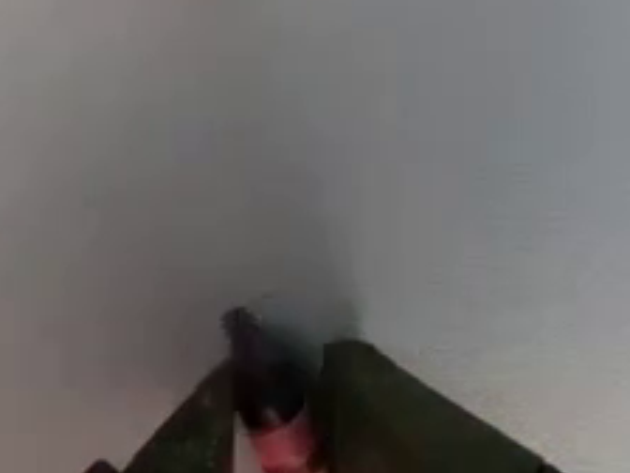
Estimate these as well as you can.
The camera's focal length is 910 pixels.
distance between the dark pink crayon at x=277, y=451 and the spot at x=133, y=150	1.4 inches
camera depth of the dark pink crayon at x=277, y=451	3.8 inches
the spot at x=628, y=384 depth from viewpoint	3.9 inches
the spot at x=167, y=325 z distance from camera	3.6 inches
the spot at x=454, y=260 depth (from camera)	3.6 inches
